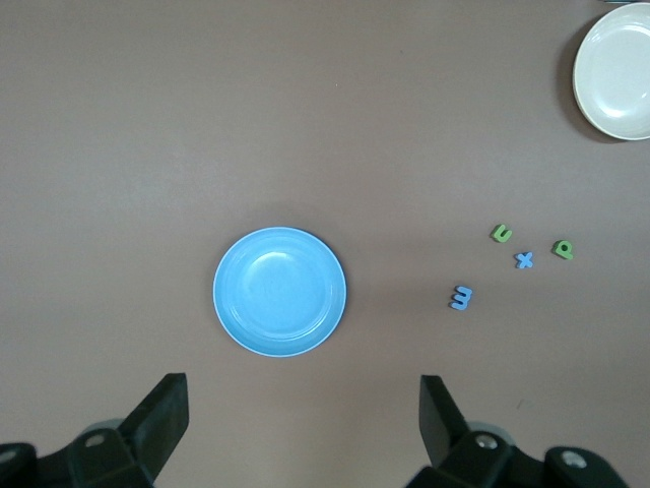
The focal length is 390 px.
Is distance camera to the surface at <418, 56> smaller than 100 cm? yes
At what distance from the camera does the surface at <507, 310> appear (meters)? I'd say 0.642 m.
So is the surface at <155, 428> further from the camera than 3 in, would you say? yes
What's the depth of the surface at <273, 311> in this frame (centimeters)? Somewhere near 61.3 cm.
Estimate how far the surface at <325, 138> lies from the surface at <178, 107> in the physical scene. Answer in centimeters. They're about 22.4 cm apart.
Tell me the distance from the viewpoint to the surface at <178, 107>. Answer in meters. 0.583 m from the camera.
